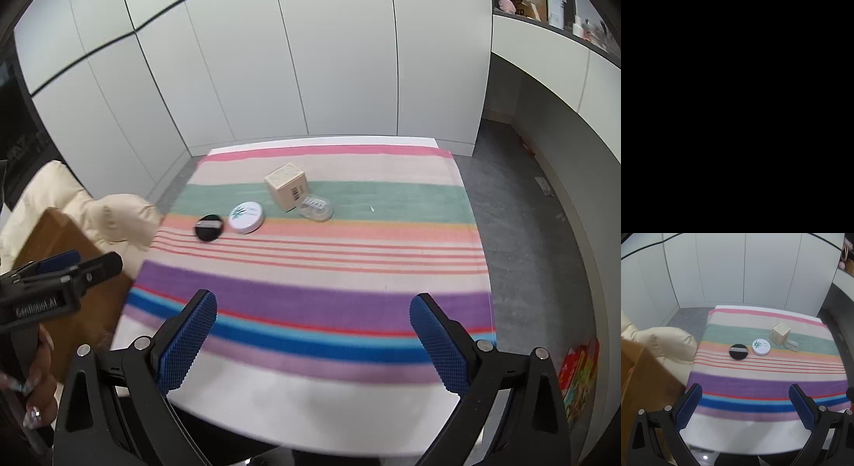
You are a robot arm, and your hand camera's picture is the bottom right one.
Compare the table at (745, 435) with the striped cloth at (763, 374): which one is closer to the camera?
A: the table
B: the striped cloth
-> A: the table
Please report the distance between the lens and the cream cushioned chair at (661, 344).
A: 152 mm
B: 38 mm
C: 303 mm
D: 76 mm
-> C: 303 mm
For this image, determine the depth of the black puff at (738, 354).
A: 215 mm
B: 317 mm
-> B: 317 mm
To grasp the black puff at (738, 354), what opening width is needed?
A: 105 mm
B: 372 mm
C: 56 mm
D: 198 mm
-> C: 56 mm
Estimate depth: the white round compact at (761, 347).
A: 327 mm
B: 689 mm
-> A: 327 mm
